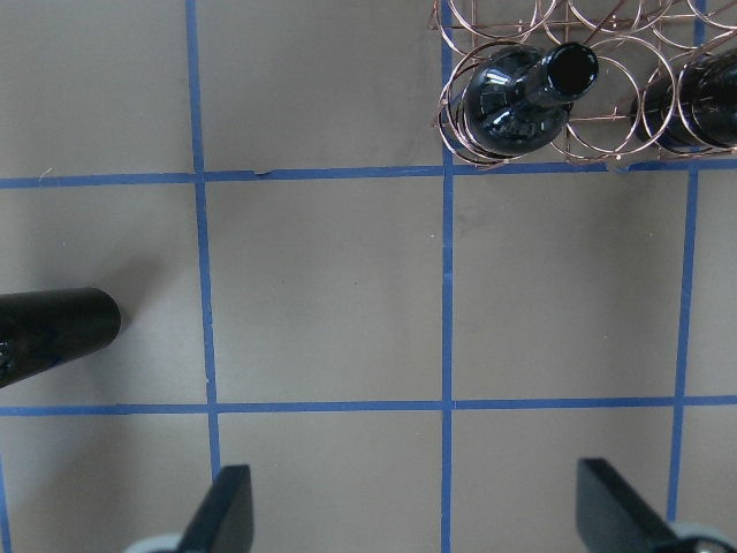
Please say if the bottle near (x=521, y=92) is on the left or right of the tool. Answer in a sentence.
To center on the bottle near (x=521, y=92), the arm must translate right.
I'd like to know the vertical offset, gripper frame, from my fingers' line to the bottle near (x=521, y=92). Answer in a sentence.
The gripper's vertical error to the bottle near (x=521, y=92), expressed in its own frame, is 0.153 meters up.
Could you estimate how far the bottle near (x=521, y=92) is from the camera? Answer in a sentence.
From the lens, the bottle near (x=521, y=92) is about 0.317 meters away.
